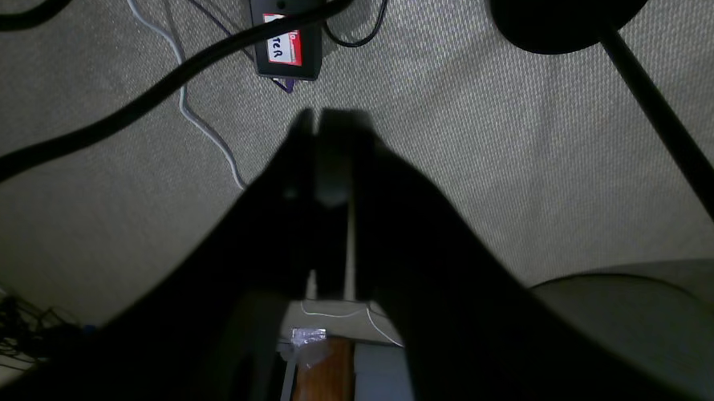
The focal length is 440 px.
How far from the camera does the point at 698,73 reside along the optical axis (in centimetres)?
46.7

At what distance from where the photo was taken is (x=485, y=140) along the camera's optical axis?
0.557 metres

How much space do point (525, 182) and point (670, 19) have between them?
24.5 cm

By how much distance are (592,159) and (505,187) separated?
4.34 inches

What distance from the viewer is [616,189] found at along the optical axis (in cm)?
60.3

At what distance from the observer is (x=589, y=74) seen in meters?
0.481

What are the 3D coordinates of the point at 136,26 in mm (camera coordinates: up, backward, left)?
(210, -508, 265)

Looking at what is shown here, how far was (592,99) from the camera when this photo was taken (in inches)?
19.80

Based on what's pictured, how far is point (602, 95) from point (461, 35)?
0.181 m

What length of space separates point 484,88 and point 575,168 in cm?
17.9

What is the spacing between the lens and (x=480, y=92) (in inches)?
19.92

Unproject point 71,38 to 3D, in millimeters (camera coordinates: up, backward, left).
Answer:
(202, -526, 357)

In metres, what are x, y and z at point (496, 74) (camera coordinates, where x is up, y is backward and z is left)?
(0.140, -0.489, -0.155)

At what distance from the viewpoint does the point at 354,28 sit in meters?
0.460

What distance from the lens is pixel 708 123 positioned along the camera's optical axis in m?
0.510

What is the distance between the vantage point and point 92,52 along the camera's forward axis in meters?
0.537

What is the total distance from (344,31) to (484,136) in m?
0.219
